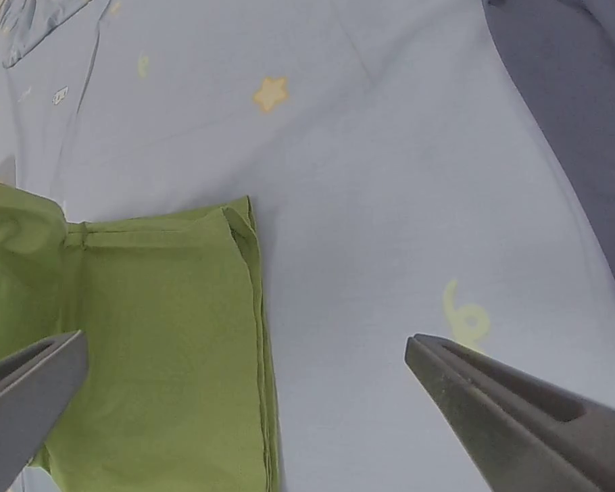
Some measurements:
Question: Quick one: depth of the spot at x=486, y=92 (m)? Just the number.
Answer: 0.21

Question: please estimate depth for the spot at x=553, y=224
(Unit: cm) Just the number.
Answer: 18

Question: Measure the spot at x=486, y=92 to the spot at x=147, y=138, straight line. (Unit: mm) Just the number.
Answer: 320

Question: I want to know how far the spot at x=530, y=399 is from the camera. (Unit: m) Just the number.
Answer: 0.07

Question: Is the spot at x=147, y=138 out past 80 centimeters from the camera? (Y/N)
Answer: N

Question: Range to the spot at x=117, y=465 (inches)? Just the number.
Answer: 10

